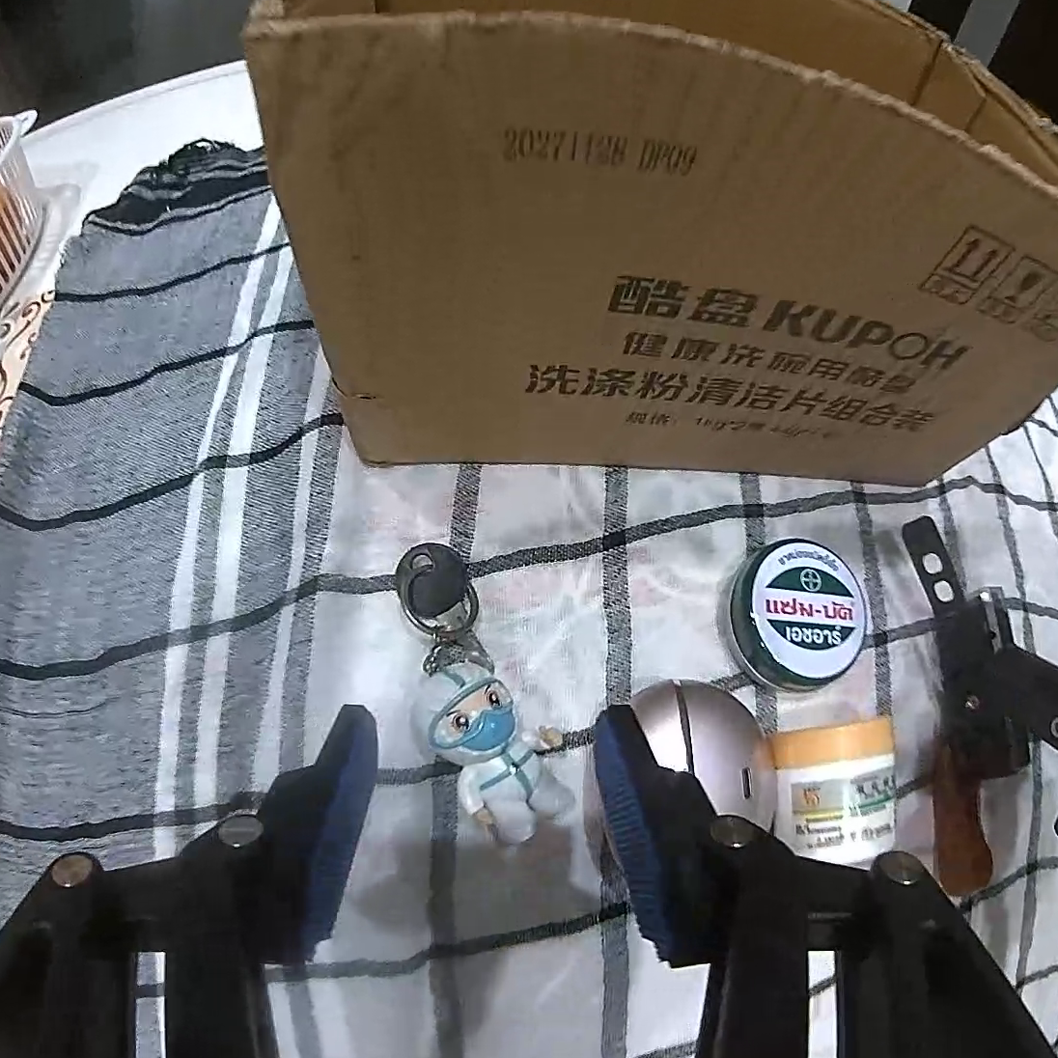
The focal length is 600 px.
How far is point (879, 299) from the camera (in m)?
0.102
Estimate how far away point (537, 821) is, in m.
0.159
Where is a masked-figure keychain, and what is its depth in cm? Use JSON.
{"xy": [467, 717], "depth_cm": 14.8}
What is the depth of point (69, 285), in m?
0.221
